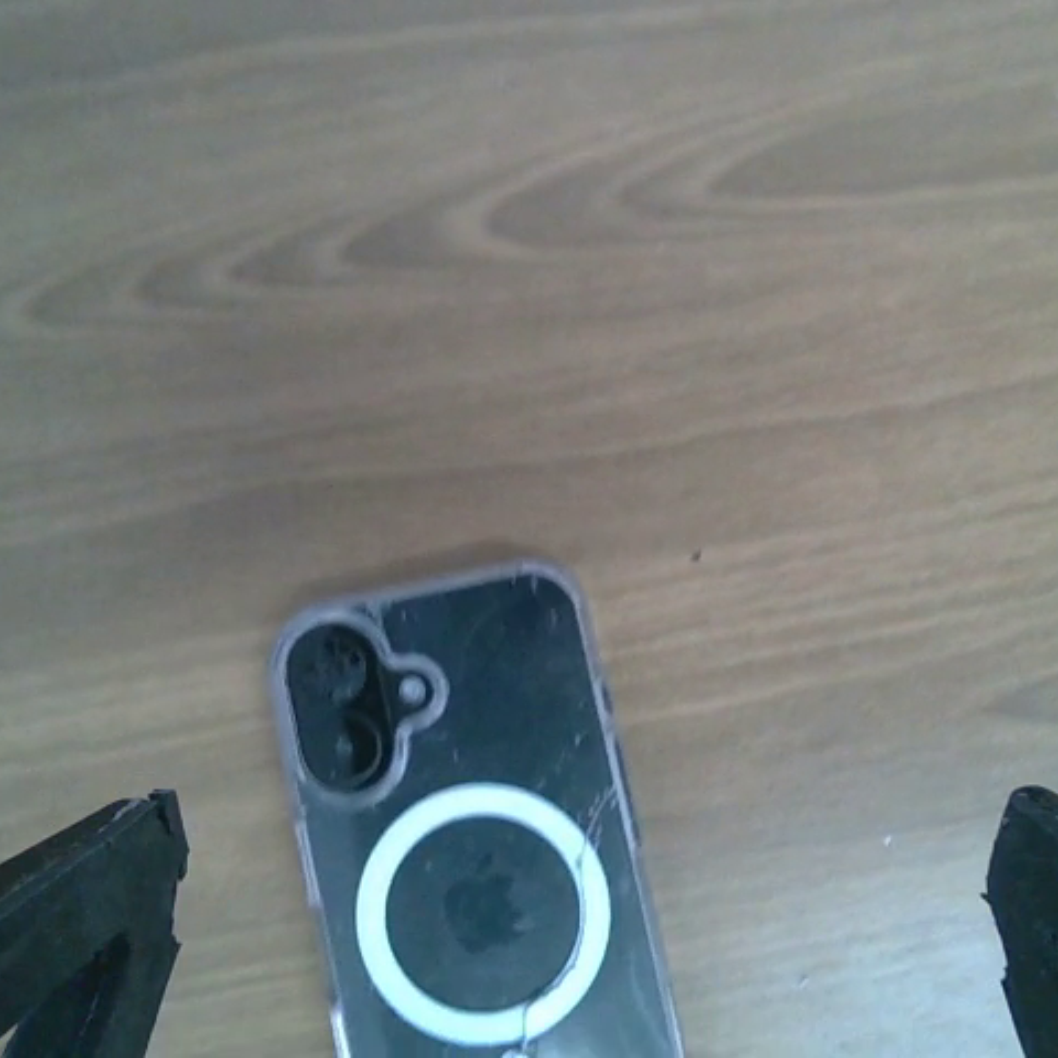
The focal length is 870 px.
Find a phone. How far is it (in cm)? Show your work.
Position in the image: (459, 792)
Edge pixels: (305, 866), (628, 804)
Size in pixels = √((628 − 305)² + (866 − 804)²) = 329 px
Real size ≈ 7.4 cm
Distance = focal length × real size / size in pixels = 870 × 7.4 / 329 = 19.6 cm
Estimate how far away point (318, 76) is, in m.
0.220
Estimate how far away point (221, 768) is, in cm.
20.3
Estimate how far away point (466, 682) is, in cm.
19.9
